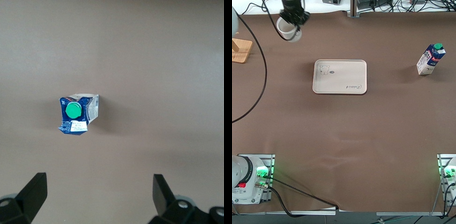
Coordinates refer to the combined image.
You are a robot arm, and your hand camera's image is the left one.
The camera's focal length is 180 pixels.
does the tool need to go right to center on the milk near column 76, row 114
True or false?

False.

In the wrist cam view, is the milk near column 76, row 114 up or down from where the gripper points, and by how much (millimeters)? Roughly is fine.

Around 32 millimeters up, I think.

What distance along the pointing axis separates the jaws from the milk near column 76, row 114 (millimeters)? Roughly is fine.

I'd say 209 millimeters.

